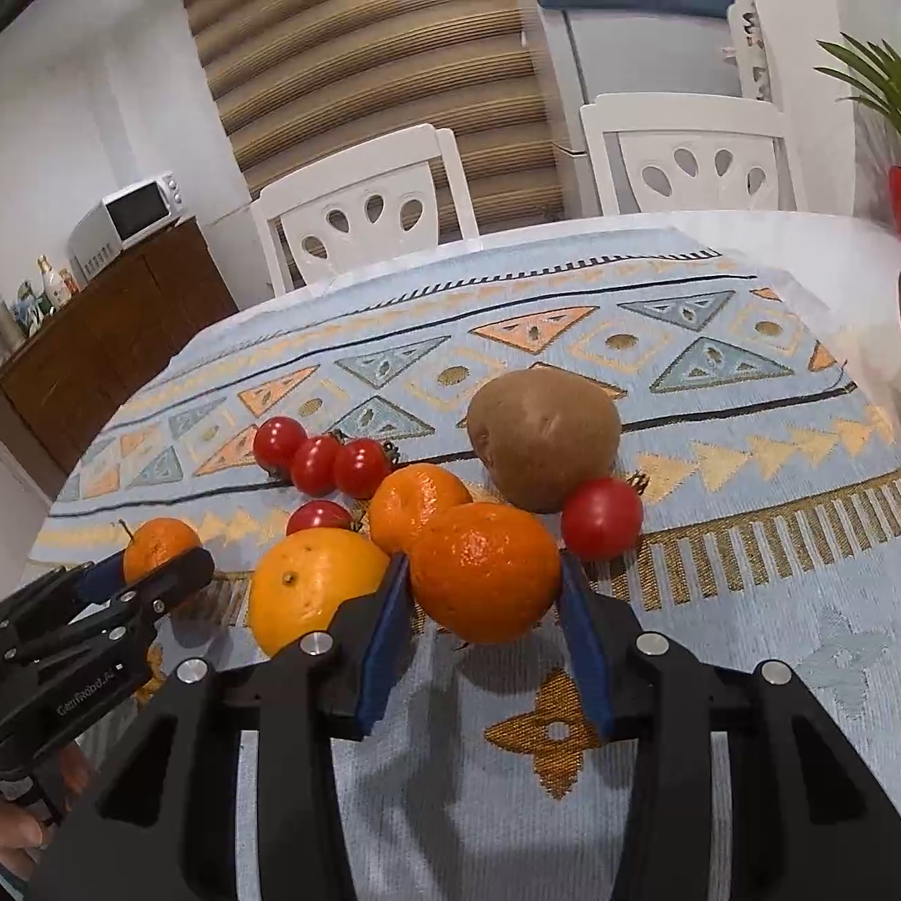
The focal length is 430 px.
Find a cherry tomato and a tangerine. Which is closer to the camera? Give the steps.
Cherry tomato: at (603, 514), depth ≈ 13.8 cm
Tangerine: at (483, 564), depth ≈ 10.5 cm
Depths: 10.5 < 13.8
Closer to the camera: tangerine
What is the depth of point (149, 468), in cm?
28.2
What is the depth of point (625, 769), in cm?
9.8
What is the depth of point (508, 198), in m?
1.474
